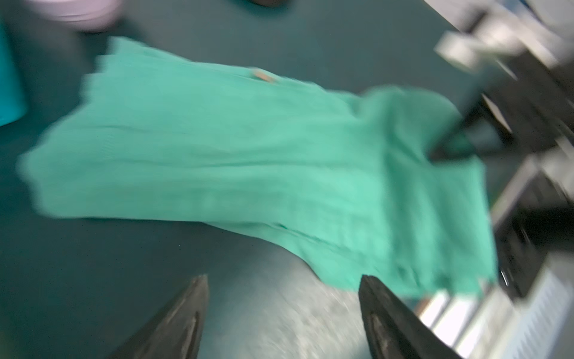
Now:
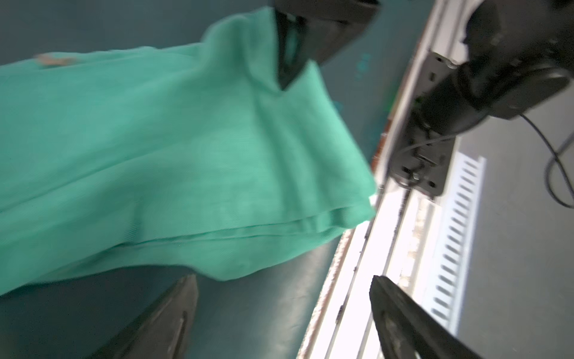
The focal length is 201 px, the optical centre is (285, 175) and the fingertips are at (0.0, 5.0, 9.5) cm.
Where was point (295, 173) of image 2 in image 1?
[417, 228]
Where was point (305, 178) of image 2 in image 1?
[427, 237]
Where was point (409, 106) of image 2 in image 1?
[511, 213]
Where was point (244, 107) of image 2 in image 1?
[374, 155]
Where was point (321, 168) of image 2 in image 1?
[448, 236]
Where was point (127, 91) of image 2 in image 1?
[300, 114]
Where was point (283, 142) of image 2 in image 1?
[411, 199]
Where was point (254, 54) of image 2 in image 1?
[406, 124]
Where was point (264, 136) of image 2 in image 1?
[389, 187]
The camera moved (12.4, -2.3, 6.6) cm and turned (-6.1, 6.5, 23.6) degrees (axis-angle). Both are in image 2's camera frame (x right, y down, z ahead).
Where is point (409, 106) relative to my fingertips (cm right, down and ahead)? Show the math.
In image 1: (511, 213)
Lens distortion: small
With the camera's turn undone = (511, 213) rotated by (6.1, -6.5, -23.6) degrees = (460, 109)
Disparity in x = 460 − 409 = 51 px
Pixels from centre = 460 − 285 = 175 px
Depth = (focal length × move right − pixels from centre × move ahead) / disparity = (201 × 12.4 − 175 × 6.6) / 51 = (2492.4 − 1155) / 51 = 1337.4 / 51 = 26.2 cm
Right of the camera ≈ 16.3 cm
Down from the camera ≈ -8.4 cm
From the fingertips = (right, down, depth) − fingertips = (16.3, -8.4, 26.2) − (0.0, 5.0, 9.5) = (16.3, -13.4, 16.7) cm
Between the fingers? no
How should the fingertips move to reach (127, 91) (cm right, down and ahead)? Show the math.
In image 1: (300, 114)
Lens distortion: small
With the camera's turn undone = (300, 114) rotated by (6.1, -6.5, -23.6) degrees = (247, 94)
Disparity in x = 247 − 127 = 120 px
Pixels from centre = 247 − 285 = -38 px
Depth = (focal length × move right − pixels from centre × move ahead) / disparity = (201 × 12.4 − (-38) × 6.6) / 120 = (2492.4 − (-250.8)) / 120 = 2743.2 / 120 = 22.9 cm
Right of the camera ≈ -18.1 cm
Down from the camera ≈ -9.0 cm
From the fingertips = (right, down, depth) − fingertips = (-18.1, -9.0, 22.9) − (0.0, 5.0, 9.5) = (-18.1, -14.0, 13.4) cm
Between the fingers? no
